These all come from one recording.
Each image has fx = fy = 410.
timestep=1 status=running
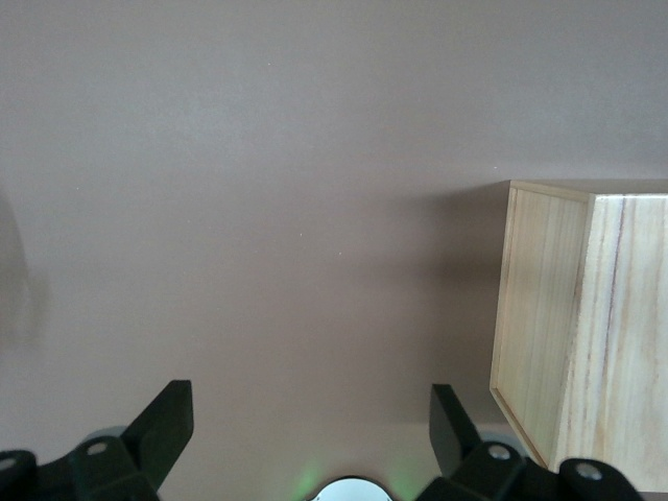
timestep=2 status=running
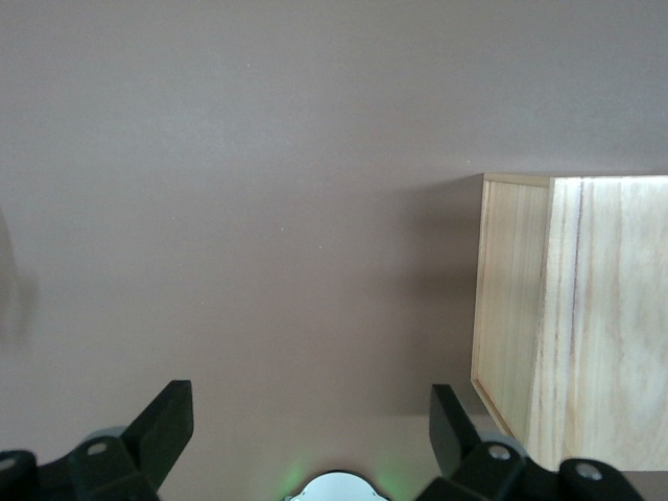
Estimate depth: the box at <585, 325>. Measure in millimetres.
436
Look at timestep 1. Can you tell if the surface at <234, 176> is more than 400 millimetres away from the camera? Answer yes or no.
yes
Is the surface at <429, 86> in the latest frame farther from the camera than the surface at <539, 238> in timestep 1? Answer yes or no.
yes
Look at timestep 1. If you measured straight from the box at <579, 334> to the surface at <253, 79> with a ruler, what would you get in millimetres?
516
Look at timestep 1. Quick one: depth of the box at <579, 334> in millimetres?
420
